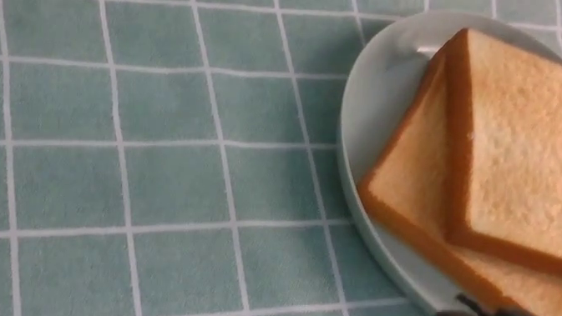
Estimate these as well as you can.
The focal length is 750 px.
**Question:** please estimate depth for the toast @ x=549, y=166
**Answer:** Roughly 39.0 centimetres from the viewpoint.

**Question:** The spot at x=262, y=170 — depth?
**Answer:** About 35.8 centimetres from the camera.

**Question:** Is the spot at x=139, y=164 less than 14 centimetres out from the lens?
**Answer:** No.

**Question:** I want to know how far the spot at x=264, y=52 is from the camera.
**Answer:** 38.9 centimetres, roughly.

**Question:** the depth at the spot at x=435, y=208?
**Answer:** I'd estimate 36.5 centimetres.

